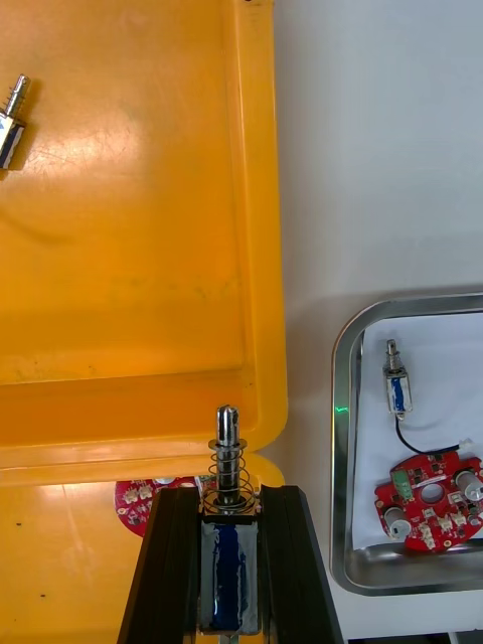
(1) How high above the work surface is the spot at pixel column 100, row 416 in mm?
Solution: 45
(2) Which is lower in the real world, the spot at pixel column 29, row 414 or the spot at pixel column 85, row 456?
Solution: spot at pixel column 29, row 414
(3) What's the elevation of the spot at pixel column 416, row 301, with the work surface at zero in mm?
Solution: 30
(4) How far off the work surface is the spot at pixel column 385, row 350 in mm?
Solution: 0
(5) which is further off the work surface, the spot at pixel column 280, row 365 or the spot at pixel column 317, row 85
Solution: spot at pixel column 280, row 365
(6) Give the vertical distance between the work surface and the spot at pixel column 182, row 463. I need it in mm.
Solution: 68
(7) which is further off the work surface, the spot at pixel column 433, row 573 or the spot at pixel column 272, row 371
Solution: spot at pixel column 272, row 371
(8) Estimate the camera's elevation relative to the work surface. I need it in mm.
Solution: 254
